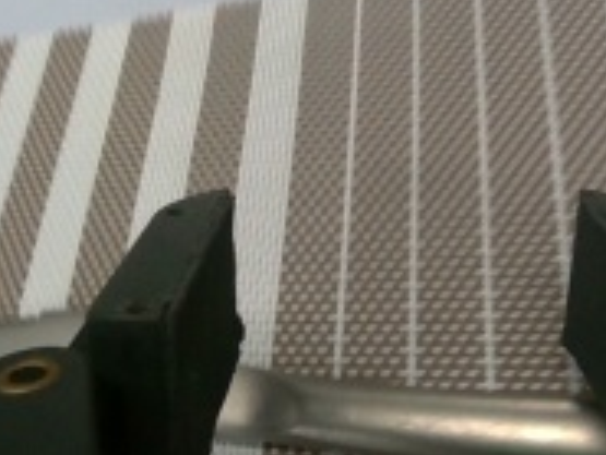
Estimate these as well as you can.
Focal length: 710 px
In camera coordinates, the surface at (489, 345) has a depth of 116 mm.
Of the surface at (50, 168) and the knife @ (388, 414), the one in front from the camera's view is the knife @ (388, 414).
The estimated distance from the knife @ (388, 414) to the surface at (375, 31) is 81 mm.
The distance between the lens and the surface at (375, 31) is 150 mm.
